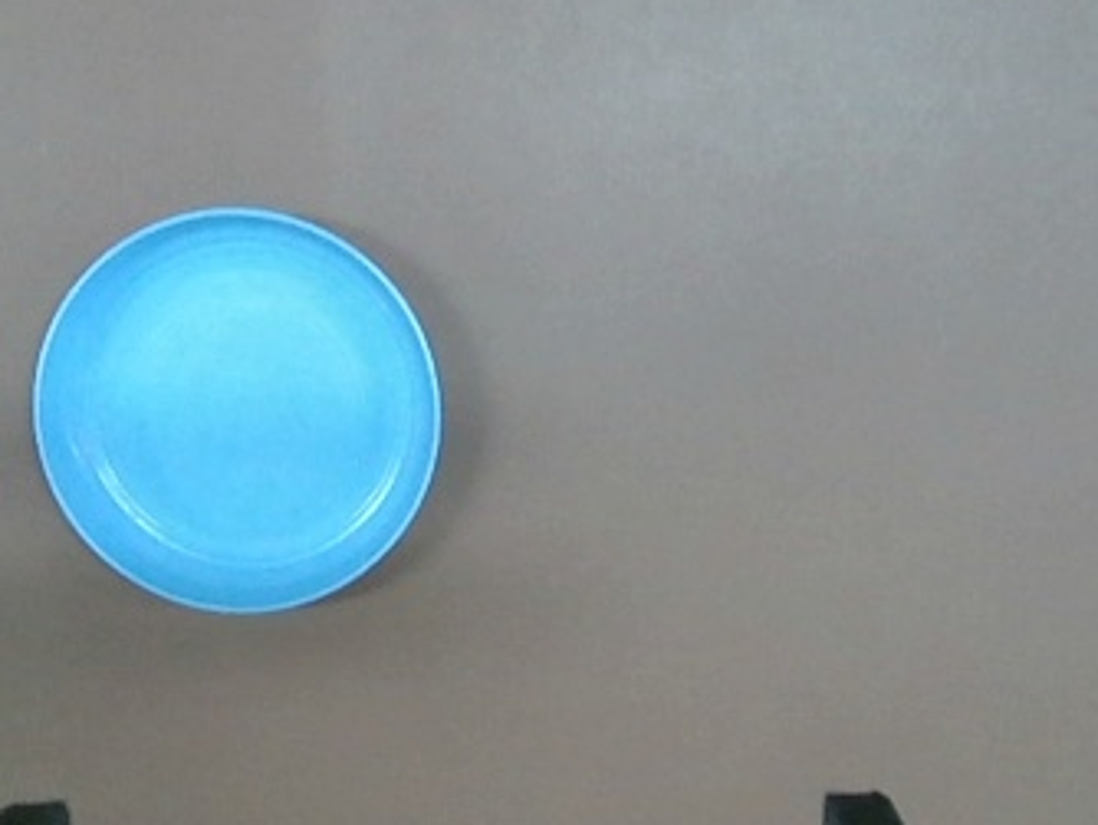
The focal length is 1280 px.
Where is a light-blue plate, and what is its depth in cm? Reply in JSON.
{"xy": [238, 376], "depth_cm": 62.5}
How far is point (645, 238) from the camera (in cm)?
62.5
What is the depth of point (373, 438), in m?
0.626
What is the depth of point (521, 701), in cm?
65.2
